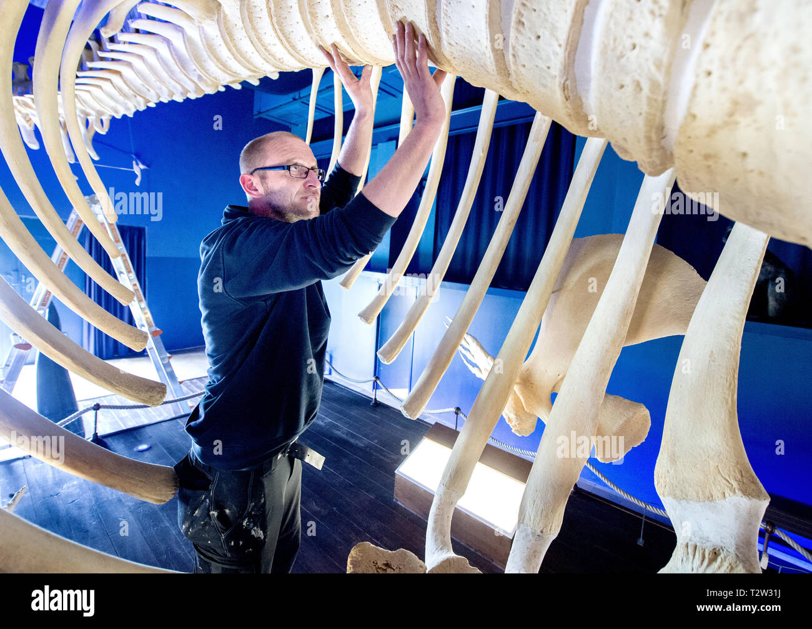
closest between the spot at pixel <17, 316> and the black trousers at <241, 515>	The spot at pixel <17, 316>
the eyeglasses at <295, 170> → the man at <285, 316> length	15 inches
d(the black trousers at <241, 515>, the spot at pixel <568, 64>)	45 inches
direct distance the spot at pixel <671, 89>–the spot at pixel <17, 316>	35 inches
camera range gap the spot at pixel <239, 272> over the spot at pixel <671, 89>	22 inches
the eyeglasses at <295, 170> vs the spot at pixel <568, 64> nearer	The spot at pixel <568, 64>
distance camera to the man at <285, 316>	47 inches
